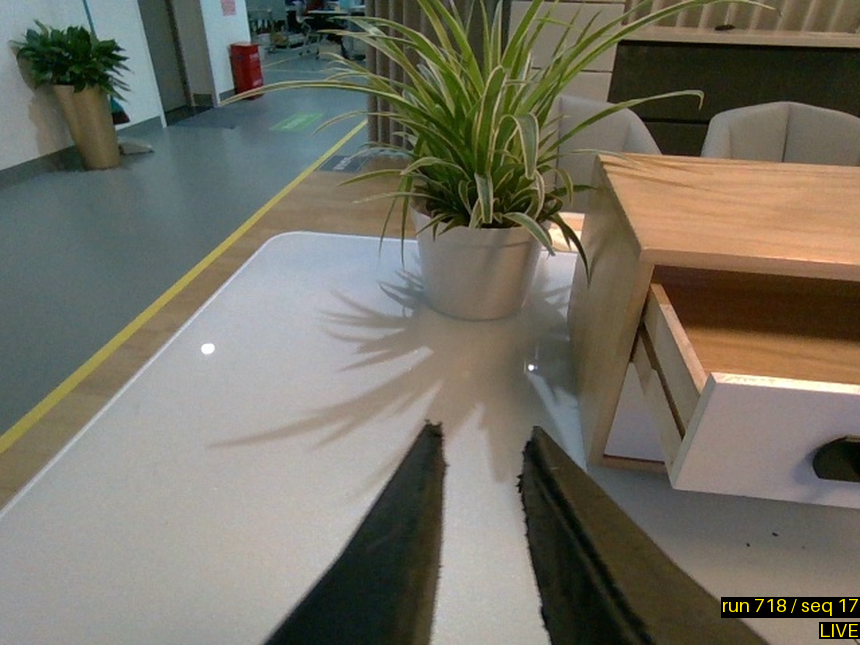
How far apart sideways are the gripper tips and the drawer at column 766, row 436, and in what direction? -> 7 in right
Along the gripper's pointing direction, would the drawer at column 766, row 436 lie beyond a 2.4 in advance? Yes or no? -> yes
